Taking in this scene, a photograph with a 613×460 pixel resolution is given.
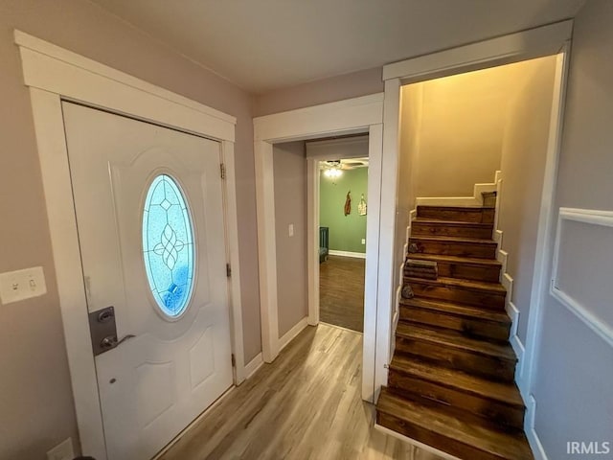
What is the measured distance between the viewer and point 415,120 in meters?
2.71

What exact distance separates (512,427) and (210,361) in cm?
203

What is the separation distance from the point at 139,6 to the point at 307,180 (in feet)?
6.39

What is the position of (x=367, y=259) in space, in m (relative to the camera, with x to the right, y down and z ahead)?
(0.43, 0.21, 1.72)

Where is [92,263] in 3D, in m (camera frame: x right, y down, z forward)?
(-1.00, 0.15, 1.13)

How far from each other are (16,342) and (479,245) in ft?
10.8

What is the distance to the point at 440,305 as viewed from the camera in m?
2.09

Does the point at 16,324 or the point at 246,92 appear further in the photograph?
the point at 246,92

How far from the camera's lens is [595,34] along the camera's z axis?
3.29ft

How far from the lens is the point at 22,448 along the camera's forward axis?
95 centimetres

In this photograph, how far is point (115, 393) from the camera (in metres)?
1.25

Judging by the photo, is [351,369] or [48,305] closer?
[48,305]

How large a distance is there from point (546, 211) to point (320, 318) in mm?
2583

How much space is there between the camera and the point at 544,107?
1555mm

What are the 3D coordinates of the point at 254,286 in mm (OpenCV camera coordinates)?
(-468, 503, 2170)

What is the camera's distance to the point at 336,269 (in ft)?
17.7

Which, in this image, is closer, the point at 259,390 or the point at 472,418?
the point at 472,418

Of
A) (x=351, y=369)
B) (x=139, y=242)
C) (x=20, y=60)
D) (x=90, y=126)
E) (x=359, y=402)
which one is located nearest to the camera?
(x=20, y=60)

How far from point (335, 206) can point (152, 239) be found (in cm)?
557

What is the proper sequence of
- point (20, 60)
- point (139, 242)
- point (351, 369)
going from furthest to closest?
point (351, 369) → point (139, 242) → point (20, 60)

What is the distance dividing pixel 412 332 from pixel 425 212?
62.9 inches

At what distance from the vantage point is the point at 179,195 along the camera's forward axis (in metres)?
1.51

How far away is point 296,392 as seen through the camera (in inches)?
78.3
